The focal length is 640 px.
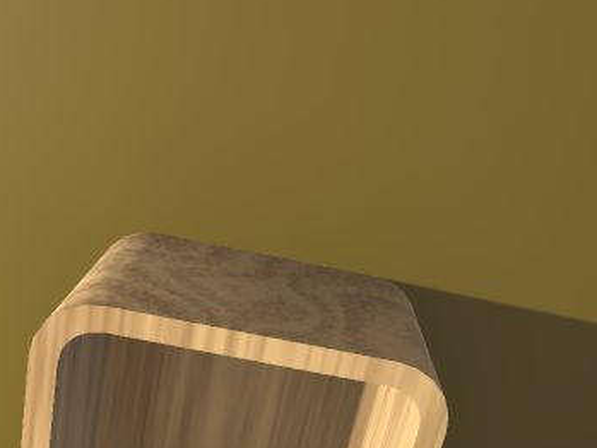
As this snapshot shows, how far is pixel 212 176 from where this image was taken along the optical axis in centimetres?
15.2

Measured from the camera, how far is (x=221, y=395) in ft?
0.544

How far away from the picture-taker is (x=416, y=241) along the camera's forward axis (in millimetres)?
156

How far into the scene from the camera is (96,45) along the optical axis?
0.470ft

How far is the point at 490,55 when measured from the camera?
14.2cm

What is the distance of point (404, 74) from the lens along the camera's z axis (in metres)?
0.144

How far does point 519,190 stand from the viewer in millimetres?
151

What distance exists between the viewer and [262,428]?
0.169 metres
